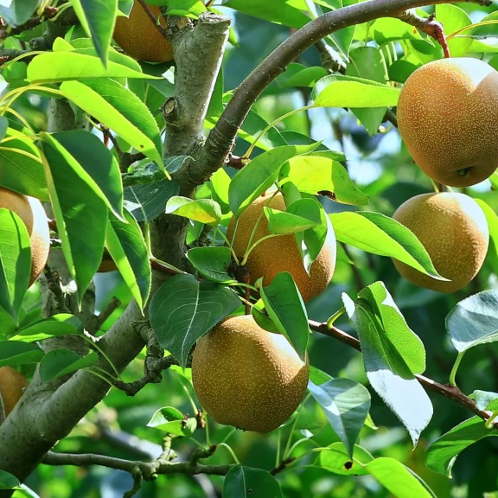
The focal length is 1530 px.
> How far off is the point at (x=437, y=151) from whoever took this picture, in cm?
100.4 centimeters.
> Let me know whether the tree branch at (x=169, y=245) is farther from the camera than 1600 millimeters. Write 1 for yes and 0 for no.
0
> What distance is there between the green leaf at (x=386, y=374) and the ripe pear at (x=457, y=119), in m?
0.171 meters.
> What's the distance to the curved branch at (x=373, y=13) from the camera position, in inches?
38.0 inches.
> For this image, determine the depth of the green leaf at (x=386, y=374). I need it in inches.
38.0 inches.
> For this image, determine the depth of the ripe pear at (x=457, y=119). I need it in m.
0.993 meters.
